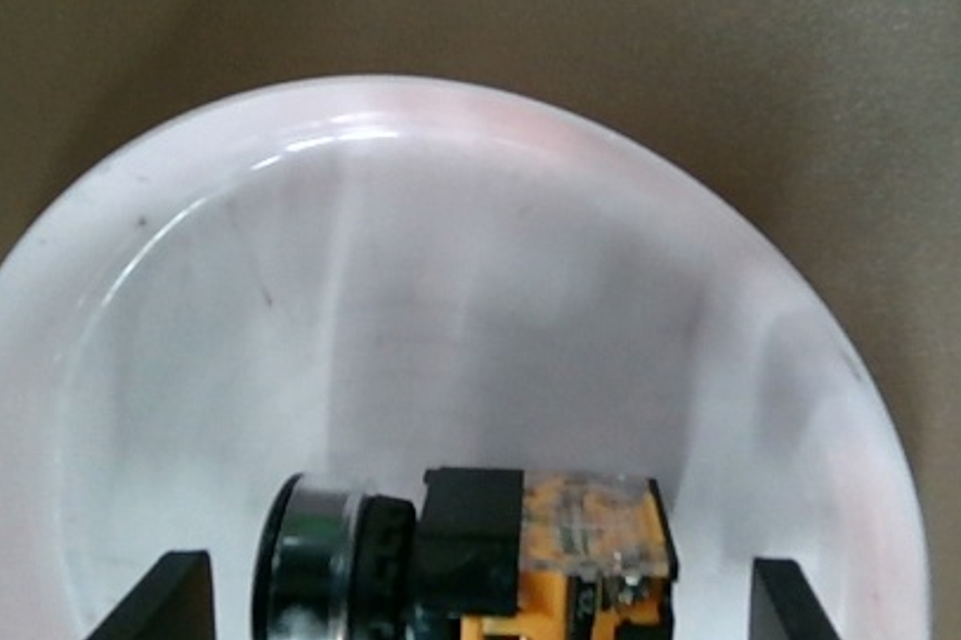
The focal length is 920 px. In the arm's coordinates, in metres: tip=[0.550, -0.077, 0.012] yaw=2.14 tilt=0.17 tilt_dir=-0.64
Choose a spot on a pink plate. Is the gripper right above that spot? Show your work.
Pink plate: at (383, 265)
Going straight down, the gripper lands at: (491, 579)
Offset right in the picture: about -0.022 m
Offset up in the picture: about 0.055 m
Picture right, in the arm's axes = (cos(yaw), sin(yaw)) = (cos(2.14), sin(2.14)) = (-0.539, 0.842)
Picture up, in the arm's axes = (-sin(yaw), cos(yaw)) = (-0.842, -0.539)
Move = offset right * picture right + offset up * picture up = -0.022 * (-0.539, 0.842) + 0.055 * (-0.842, -0.539) = (-0.034, -0.048) m
New position = tip + move = (0.550, -0.077) + (-0.034, -0.048) = (0.516, -0.125) m
Distance to move = sqrt((-0.034)^2 + (-0.048)^2) = 0.059 m
Lined up (within 0.02 m)? 0.059 >= 0.02, so no
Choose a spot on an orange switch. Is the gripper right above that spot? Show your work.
Orange switch: at (541, 605)
Going straight down, the gripper lands at: (491, 579)
Offset right in the picture: about 0.012 m
Offset up in the picture: about 0.008 m, ignoring height (the point only appears below the landing spot because of the viewpoint)
Picture right, in the arm's axes = (cos(yaw), sin(yaw)) = (cos(2.14), sin(2.14)) = (-0.539, 0.842)
Picture up, in the arm's axes = (-sin(yaw), cos(yaw)) = (-0.842, -0.539)
Move = offset right * picture right + offset up * picture up = 0.012 * (-0.539, 0.842) + 0.008 * (-0.842, -0.539) = (-0.013, 0.006) m
New position = tip + move = (0.550, -0.077) + (-0.013, 0.006) = (0.537, -0.071) m
Distance to move = sqrt((-0.013)^2 + 0.006^2) = 0.014 m
Lined up (within 0.02 m)? 0.014 < 0.02, so yes
